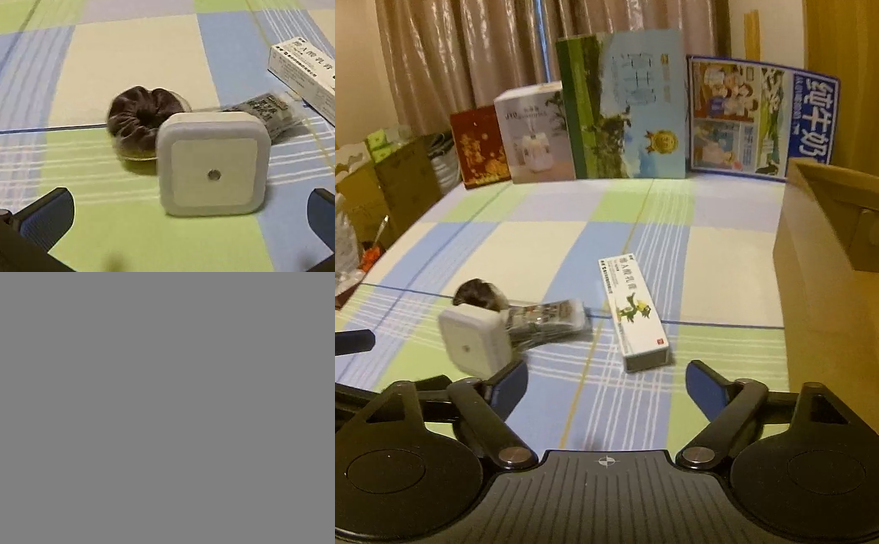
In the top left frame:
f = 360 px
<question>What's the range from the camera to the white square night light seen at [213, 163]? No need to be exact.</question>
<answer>203 millimetres</answer>
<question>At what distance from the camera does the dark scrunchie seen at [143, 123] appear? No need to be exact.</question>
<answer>254 millimetres</answer>
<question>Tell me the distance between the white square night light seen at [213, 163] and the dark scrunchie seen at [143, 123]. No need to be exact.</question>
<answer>71 millimetres</answer>
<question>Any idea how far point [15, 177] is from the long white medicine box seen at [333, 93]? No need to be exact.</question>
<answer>256 millimetres</answer>
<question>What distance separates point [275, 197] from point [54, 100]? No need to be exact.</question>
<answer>205 millimetres</answer>
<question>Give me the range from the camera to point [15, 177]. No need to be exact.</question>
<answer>252 millimetres</answer>
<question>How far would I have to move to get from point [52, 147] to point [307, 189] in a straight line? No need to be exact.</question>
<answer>193 millimetres</answer>
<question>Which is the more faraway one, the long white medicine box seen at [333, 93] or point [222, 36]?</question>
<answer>Point [222, 36]</answer>
